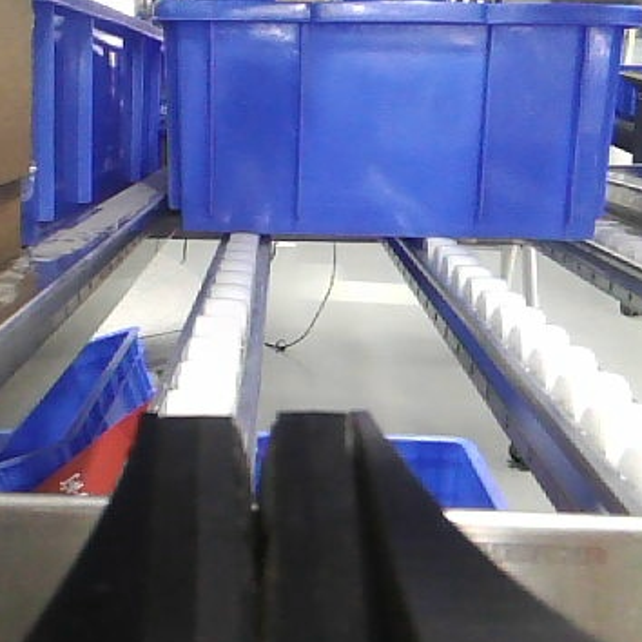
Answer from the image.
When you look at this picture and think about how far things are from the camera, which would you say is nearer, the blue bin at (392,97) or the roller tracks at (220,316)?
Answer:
The roller tracks.
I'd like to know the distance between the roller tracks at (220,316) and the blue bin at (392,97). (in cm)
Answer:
I'd say 29.6cm.
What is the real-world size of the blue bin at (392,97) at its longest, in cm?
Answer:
Somewhere around 32.8cm.
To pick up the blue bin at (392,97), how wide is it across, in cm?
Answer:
Around 17.6cm, I'd say.
